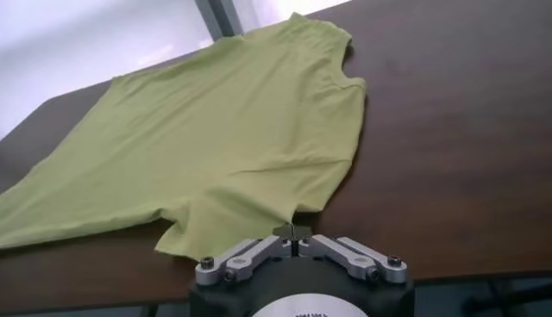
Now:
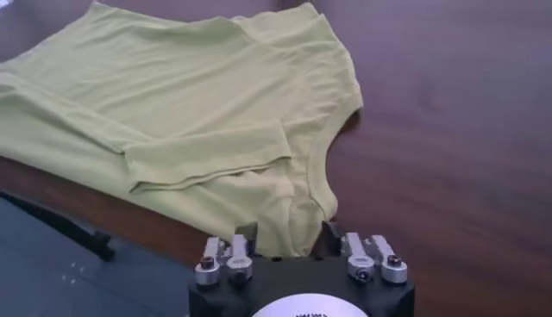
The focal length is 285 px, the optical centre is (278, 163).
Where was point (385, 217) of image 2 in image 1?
[395, 156]
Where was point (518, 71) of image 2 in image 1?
[441, 12]
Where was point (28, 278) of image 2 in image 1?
out of view
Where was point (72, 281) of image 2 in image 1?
out of view
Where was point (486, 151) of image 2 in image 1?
[451, 73]
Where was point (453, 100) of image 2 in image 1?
[402, 50]
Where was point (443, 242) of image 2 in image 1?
[457, 153]
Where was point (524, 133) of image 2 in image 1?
[473, 48]
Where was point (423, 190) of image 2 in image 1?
[415, 123]
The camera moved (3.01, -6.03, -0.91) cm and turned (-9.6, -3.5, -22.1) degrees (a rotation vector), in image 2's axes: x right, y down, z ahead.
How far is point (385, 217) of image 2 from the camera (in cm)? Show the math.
Same point in image 1: (395, 156)
Lens distortion: small
With the camera's turn undone = (395, 156) rotated by (9.6, 3.5, 22.1) degrees = (419, 158)
Parallax in y = 158 - 217 = -59 px
Pixels from centre = 158 - 163 = -5 px
Depth = (focal length · move down - pixels from centre · move ahead) / parallax = (285 · (-6.03) - (-5) · (-0.91)) / (-59) = (-1718.55 - 4.55) / (-59) = -1723.1 / (-59) = 29.2 cm
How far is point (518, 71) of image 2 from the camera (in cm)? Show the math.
Same point in image 1: (441, 12)
Lens distortion: small
With the camera's turn undone = (441, 12) rotated by (9.6, 3.5, 22.1) degrees = (543, 27)
Parallax in y = 27 - 71 = -44 px
Pixels from centre = 27 - 163 = -136 px
Depth = (focal length · move down - pixels from centre · move ahead) / parallax = (285 · (-6.03) - (-136) · (-0.91)) / (-44) = (-1718.55 - 123.76) / (-44) = -1842.31 / (-44) = 41.9 cm
